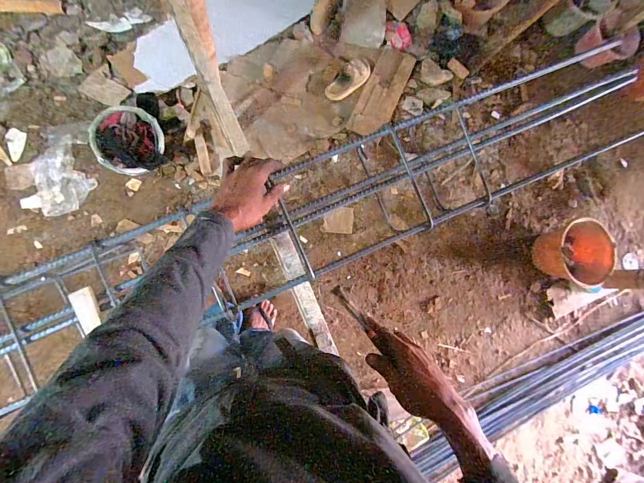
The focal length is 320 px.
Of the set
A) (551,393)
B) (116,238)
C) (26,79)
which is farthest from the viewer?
(551,393)

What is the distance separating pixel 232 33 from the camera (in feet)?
4.79

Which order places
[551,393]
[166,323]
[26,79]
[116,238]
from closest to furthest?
[166,323] < [116,238] < [26,79] < [551,393]

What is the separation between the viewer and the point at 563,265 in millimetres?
1289

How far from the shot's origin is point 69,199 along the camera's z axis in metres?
1.27

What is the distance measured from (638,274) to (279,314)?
155.4cm

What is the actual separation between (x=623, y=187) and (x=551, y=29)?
78.2 cm

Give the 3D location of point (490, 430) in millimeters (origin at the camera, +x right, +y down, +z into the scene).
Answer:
(703, 790, 1345)

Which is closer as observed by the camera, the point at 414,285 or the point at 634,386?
the point at 414,285

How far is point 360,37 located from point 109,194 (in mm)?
1278

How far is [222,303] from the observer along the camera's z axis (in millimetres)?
536

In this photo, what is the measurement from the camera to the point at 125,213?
51.08 inches

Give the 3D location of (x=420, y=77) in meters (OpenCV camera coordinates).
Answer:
(0.460, -0.766, 1.501)

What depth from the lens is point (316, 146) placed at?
1.37 metres

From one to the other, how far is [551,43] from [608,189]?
71.4 centimetres

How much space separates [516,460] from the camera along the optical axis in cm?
135.1

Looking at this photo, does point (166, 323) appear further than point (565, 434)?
No

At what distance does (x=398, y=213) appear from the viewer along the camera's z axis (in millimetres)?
1431

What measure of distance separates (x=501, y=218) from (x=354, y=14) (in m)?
1.12

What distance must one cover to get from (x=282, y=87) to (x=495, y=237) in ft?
3.72

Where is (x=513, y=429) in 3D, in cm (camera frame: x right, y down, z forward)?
(81.7, 80.1, 137.0)

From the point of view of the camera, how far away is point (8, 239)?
4.030 feet

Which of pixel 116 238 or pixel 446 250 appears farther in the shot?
pixel 446 250
